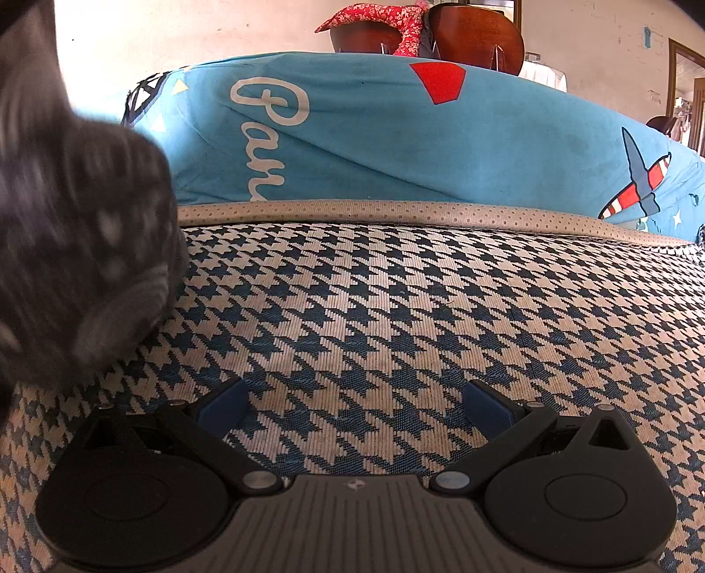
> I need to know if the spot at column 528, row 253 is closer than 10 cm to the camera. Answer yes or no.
No
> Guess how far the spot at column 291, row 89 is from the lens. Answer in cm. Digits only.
26.5
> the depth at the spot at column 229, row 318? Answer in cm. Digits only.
18.2
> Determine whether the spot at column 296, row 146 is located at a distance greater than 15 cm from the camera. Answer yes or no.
Yes
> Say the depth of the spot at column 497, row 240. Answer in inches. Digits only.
10.4
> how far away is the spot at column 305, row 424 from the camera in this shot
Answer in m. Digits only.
0.135
